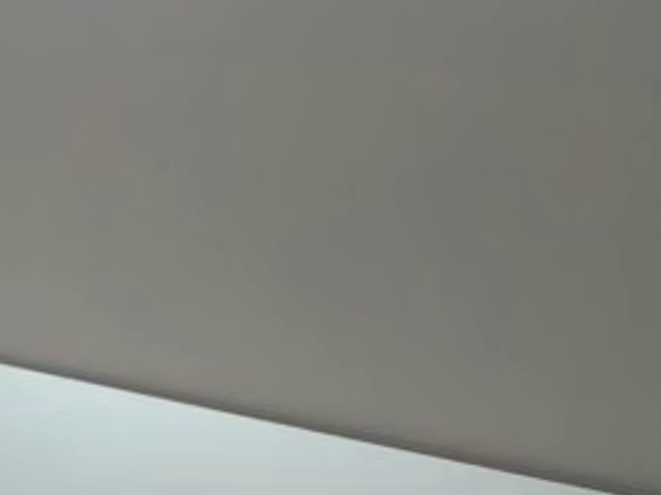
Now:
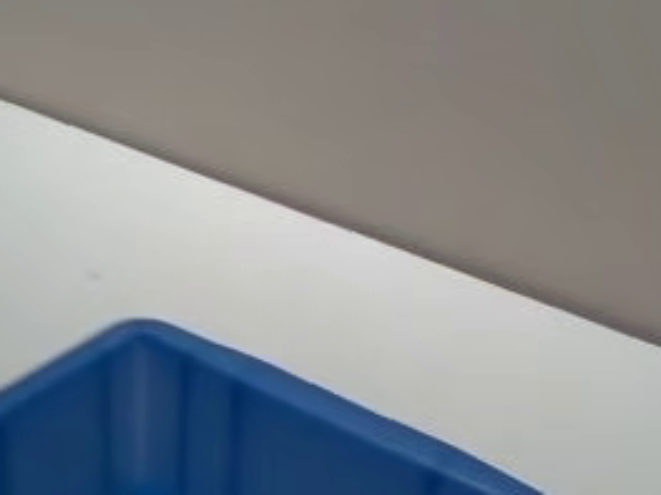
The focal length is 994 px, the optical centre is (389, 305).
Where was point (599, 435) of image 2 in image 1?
out of view
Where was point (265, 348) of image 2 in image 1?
out of view
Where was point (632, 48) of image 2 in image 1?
[354, 228]
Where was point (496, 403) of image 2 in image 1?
out of view
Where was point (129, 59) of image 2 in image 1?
out of view
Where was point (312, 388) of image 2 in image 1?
out of view
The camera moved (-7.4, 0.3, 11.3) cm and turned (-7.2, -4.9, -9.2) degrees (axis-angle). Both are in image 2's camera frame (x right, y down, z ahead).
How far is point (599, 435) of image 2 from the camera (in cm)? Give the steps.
Match in image 1: out of view, so can't triangulate
Depth by eye ≈ 45.1 cm
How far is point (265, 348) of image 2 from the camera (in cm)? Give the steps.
Match in image 1: out of view, so can't triangulate
Depth by eye ≈ 47.4 cm
